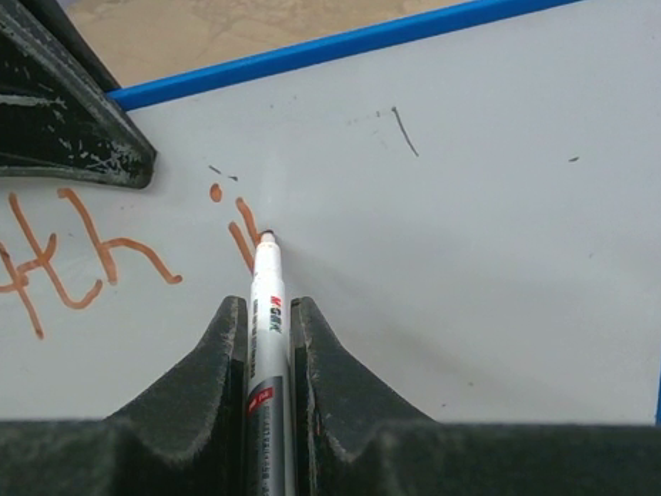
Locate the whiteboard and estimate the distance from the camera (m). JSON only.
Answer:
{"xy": [489, 180], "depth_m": 0.201}

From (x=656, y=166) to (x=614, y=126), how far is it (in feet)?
0.07

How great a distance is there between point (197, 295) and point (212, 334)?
0.306 ft

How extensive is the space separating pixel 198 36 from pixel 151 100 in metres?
0.44

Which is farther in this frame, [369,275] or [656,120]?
[369,275]

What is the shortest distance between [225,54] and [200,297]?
0.39 meters

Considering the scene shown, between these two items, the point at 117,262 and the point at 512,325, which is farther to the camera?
the point at 512,325

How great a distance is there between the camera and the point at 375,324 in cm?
23.5

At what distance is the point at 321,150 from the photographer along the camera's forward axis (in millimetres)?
194

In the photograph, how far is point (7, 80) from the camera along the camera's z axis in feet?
0.53

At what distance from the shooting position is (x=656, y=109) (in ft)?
0.61

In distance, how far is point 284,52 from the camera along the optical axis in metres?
0.18

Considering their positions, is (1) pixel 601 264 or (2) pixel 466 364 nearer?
(1) pixel 601 264

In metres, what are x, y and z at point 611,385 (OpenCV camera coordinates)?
(0.108, 0.053, 0.248)

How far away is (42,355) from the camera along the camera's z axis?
0.757 feet

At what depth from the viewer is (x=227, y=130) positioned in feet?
0.62

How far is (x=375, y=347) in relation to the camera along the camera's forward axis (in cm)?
24.1

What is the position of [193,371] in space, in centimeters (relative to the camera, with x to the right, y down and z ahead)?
(-2.6, 2.3, 11.4)

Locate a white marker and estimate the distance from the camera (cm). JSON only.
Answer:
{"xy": [267, 282], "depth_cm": 16.6}
